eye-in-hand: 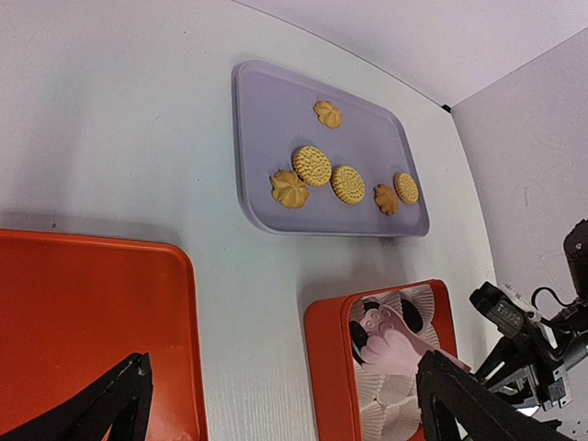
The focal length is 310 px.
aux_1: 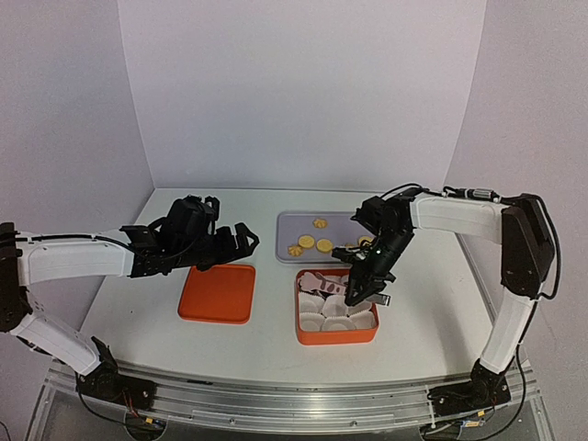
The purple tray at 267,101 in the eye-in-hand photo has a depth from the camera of 35.3 cm.
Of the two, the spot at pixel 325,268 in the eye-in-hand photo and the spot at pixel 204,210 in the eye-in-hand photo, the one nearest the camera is the spot at pixel 204,210 in the eye-in-hand photo.
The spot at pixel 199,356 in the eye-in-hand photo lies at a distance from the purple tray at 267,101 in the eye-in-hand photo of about 28.1 cm.
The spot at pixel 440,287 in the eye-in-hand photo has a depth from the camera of 35.1 cm.
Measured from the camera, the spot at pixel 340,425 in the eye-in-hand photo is 23.4 cm away.
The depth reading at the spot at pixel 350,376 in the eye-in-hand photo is 23.5 cm.
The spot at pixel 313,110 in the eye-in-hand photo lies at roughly 39.4 cm from the camera.
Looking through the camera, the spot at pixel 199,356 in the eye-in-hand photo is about 22.0 cm away.
